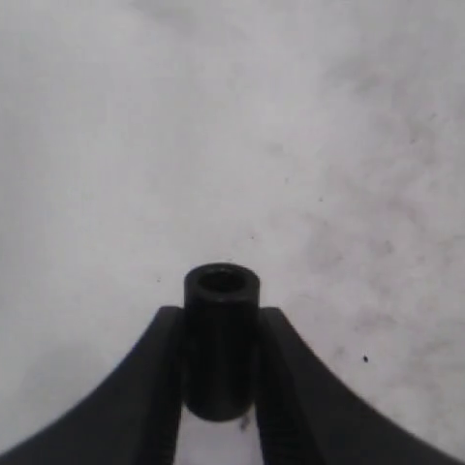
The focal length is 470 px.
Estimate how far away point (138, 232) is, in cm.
17.2
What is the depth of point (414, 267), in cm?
18.6
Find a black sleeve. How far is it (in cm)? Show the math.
Position in the image: (222, 333)
Opposite edges: (221, 263), (221, 421)
Size in the image = 421 - 263 = 158 px
Physical size ≈ 3.7 cm
Depth = focal length * physical size / size in the image = 470 * 3.7 / 158 = 11.0 cm
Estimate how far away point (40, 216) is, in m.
0.168
